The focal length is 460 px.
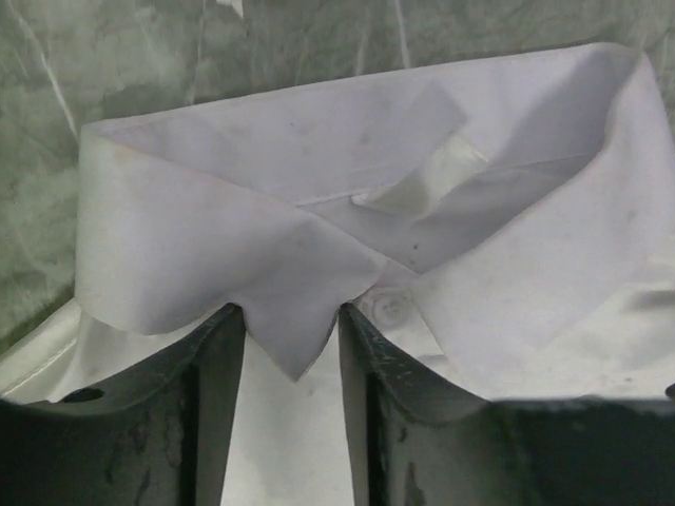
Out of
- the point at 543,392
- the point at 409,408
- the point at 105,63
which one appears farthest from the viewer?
the point at 543,392

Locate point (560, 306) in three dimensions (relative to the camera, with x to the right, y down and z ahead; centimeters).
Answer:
(6.9, 1.7, 14.5)

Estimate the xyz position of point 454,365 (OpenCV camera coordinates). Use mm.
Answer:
(41, 39, 162)

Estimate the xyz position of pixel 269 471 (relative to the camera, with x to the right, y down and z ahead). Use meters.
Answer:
(-0.025, 0.081, 0.166)

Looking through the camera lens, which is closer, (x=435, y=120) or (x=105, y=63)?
(x=105, y=63)

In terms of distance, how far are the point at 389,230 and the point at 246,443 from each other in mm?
90

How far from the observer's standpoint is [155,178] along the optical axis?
0.119 m

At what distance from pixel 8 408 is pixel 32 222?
112 mm

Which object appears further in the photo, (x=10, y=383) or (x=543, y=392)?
(x=543, y=392)

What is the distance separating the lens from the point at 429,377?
8.7 cm

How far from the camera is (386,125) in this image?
140mm

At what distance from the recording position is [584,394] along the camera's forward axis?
18.7 centimetres

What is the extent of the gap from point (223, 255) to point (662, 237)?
0.133 metres

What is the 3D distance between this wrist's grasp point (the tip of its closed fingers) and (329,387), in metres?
0.035

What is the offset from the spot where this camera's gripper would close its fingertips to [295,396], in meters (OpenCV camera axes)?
(0.001, 0.032, 0.011)

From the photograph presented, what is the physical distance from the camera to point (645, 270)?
0.567ft

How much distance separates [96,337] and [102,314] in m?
0.026

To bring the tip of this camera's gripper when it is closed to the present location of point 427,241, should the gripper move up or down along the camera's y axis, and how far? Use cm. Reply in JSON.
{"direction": "up", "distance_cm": 2.2}

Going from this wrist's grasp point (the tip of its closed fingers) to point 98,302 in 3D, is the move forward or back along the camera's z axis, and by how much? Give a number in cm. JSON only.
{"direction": "back", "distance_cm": 3.2}

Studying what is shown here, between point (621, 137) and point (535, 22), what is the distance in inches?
1.71

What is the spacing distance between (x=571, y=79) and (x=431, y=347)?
9.8 centimetres

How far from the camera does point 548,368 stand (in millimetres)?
179

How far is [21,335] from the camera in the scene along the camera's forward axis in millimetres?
136

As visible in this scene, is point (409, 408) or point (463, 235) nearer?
point (409, 408)

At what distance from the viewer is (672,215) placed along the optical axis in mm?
144

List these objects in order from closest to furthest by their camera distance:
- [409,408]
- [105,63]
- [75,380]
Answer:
[409,408], [105,63], [75,380]

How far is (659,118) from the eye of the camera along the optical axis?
0.138m
